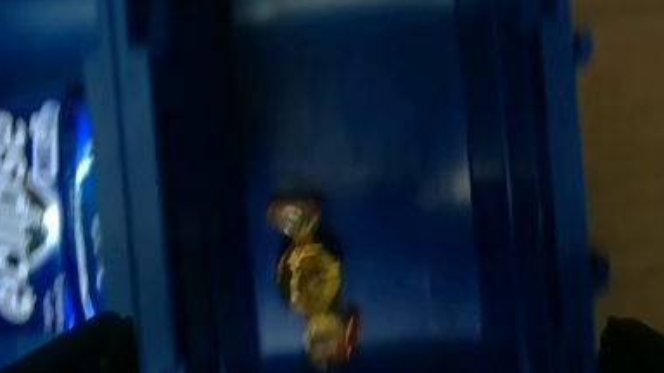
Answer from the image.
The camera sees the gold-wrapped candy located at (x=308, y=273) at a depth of 194 mm.
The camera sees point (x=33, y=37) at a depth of 196 mm.
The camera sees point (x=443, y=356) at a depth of 198 mm.
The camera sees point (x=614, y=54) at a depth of 198 mm.
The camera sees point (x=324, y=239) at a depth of 201 mm.
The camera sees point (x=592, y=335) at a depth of 122 mm.
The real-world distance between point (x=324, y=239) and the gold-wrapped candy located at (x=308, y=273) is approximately 14 mm.
